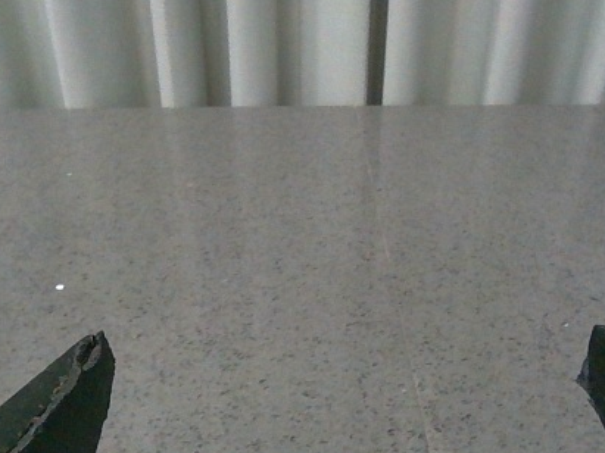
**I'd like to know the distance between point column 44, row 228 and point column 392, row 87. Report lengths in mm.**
Around 428 mm

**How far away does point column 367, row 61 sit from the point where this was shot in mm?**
Around 679 mm

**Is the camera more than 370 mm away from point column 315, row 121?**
Yes

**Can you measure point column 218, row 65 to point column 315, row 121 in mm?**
Around 150 mm

